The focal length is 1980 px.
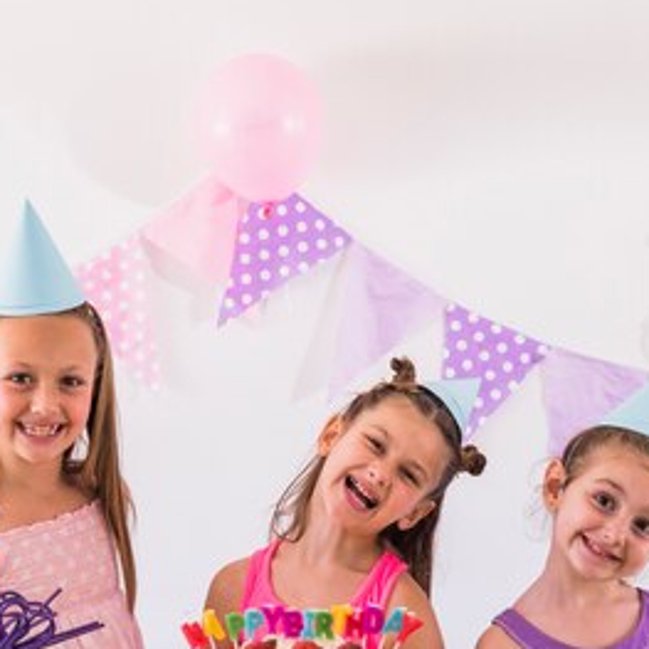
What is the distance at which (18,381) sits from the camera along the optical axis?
2.66m

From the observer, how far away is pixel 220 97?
121 inches

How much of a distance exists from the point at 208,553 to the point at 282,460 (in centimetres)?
20

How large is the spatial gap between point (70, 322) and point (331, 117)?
2.57 feet

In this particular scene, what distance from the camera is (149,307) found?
3263 millimetres

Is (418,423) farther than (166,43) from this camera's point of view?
No

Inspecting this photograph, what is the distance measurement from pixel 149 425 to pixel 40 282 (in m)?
0.70

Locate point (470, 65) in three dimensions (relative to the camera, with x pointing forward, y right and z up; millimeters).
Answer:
(3279, 243, 432)

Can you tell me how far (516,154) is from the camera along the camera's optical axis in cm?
329

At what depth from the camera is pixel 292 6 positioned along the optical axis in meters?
3.25

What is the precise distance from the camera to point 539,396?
329 cm

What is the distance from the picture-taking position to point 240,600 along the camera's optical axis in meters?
2.74

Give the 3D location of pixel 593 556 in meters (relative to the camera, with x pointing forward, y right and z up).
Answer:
(2.59, 0.35, -0.30)

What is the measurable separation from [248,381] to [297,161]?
1.35 ft

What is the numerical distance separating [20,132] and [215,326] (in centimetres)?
46

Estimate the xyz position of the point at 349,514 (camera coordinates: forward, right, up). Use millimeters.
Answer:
(2634, 33, -251)

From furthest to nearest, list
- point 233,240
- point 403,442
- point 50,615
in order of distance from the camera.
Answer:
point 233,240 > point 403,442 > point 50,615

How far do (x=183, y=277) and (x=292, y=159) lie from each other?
1.06 ft

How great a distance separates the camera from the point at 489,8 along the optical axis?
327cm

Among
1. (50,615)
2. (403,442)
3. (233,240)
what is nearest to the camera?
(50,615)

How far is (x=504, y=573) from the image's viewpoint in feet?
10.8

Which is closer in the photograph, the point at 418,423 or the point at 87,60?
the point at 418,423
